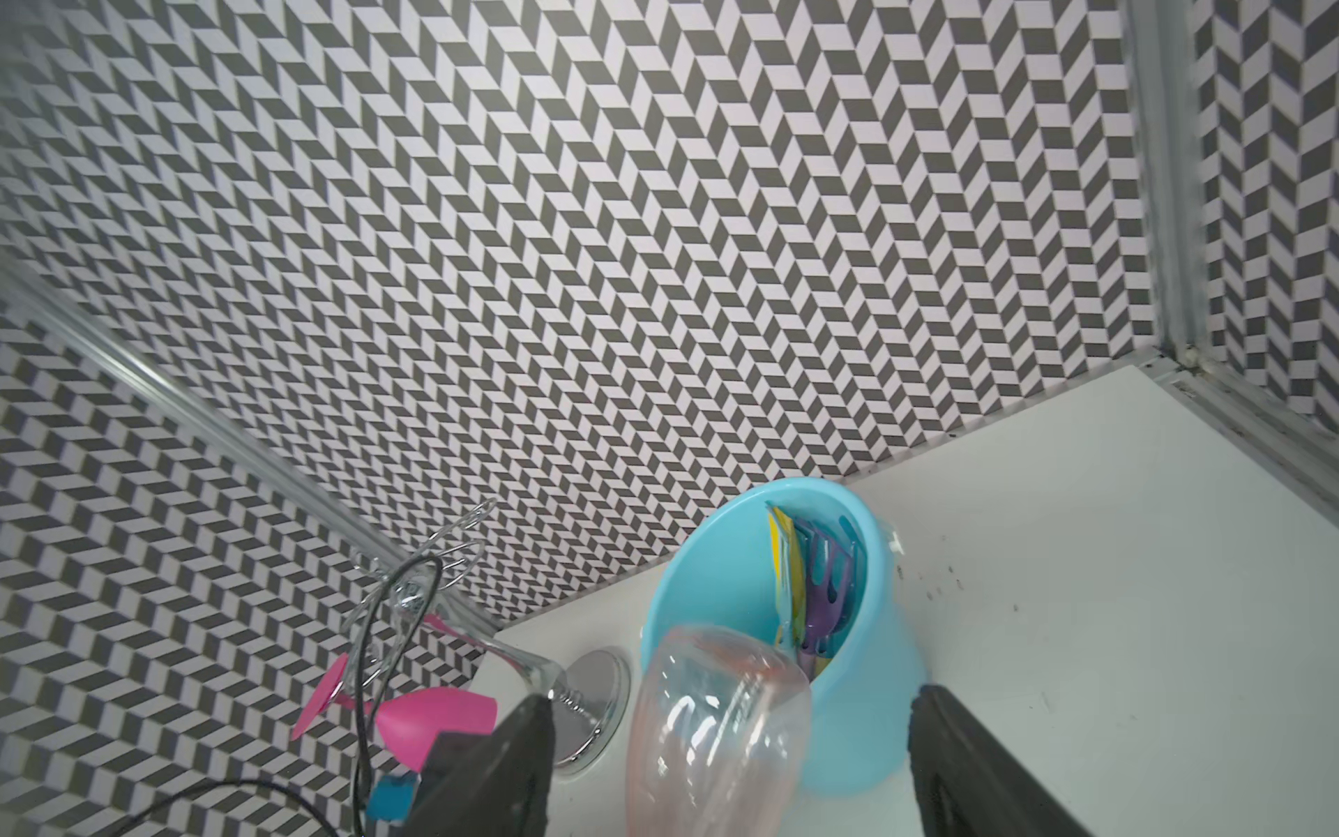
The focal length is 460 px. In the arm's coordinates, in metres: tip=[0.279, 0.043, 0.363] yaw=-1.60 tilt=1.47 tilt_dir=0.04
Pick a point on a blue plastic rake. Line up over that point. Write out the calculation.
Blue plastic rake: at (849, 573)
Going straight down, the gripper lands: below the picture
Error right in the picture ≈ -0.014 m
Error up in the picture ≈ 0.221 m
Picture right, in the arm's axes = (cos(yaw), sin(yaw)) = (cos(-1.60), sin(-1.60)) = (-0.029, -1.000)
Picture up, in the arm's axes = (-sin(yaw), cos(yaw)) = (1.000, -0.029)
Move = error right × picture right + error up × picture up = -0.014 × (-0.029, -1.000) + 0.221 × (1.000, -0.029) = (0.221, 0.008) m
New position = tip + move = (0.279, 0.043) + (0.221, 0.008) = (0.500, 0.051) m
Length of the move = √(0.221² + 0.008²) = 0.221 m
Already lined up (within 0.02 m)? 0.221 ≥ 0.02, so no
